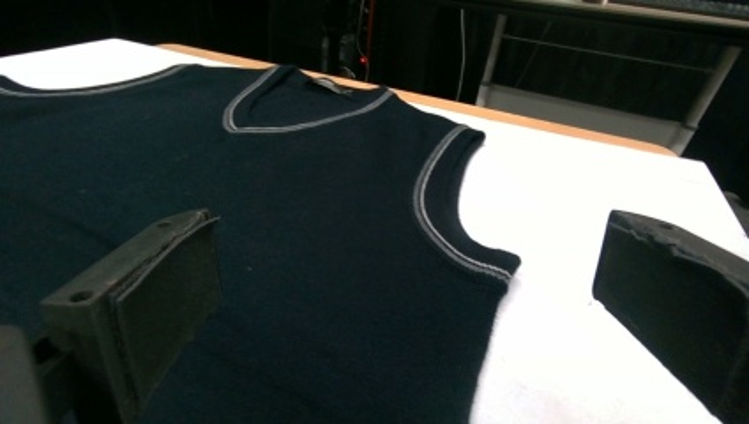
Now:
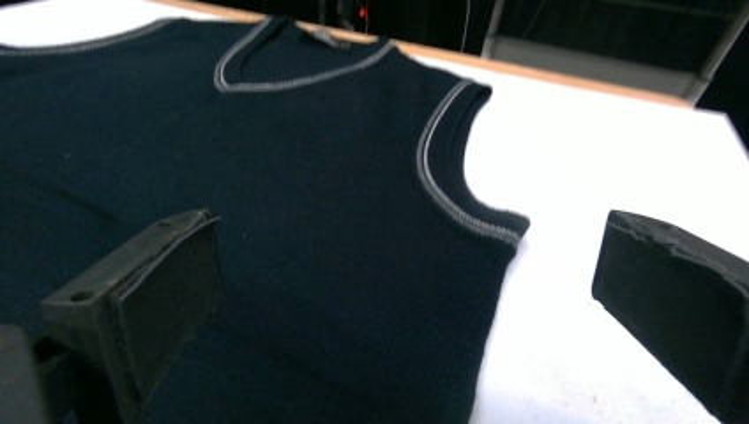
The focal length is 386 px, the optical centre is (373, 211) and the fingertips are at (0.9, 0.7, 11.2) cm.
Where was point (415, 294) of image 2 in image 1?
[411, 328]
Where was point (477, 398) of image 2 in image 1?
out of view
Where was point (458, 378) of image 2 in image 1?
[452, 410]
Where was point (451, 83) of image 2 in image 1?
[446, 129]
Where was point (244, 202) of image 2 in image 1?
[249, 237]
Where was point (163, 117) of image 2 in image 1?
[174, 156]
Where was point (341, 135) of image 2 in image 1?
[343, 175]
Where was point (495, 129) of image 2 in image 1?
[488, 173]
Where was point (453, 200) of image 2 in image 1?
[447, 239]
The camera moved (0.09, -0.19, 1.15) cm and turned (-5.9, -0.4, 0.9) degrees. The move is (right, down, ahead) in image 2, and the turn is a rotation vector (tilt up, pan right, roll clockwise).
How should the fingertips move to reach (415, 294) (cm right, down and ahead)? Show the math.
In image 1: (411, 328)
Lens distortion: small
Without the rotation = (411, 328) rotated by (5.9, 0.4, -0.9) degrees = (414, 285)
Disparity in y = 285 − 294 = -9 px, too small to triangulate
Depth ≈ 17.5 cm
Right of the camera = (x − centre x) × depth / focal length = (415 − 373) × 17.5 / 386 = 1.9 cm
Down from the camera = (y − centre y) × depth / focal length = (294 − 211) × 17.5 / 386 = 3.8 cm
Offset = (right, down, depth) − fingertips = (1.9, 3.8, 17.5) − (0.9, 0.7, 11.2) = (1.0, 3.1, 6.3) cm
Between the fingers? no
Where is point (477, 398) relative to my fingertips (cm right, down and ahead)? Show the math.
In image 1: out of view, so can't triangulate
Depth ≈ 14.4 cm
Right of the camera = (x − centre x) × depth / focal length = (477 − 373) × 14.4 / 386 = 3.9 cm
Down from the camera = (y − centre y) × depth / focal length = (398 − 211) × 14.4 / 386 = 7.0 cm
Offset = (right, down, depth) − fingertips = (3.9, 7.0, 14.4) − (0.9, 0.7, 11.2) = (3.0, 6.3, 3.2) cm
Between the fingers? no
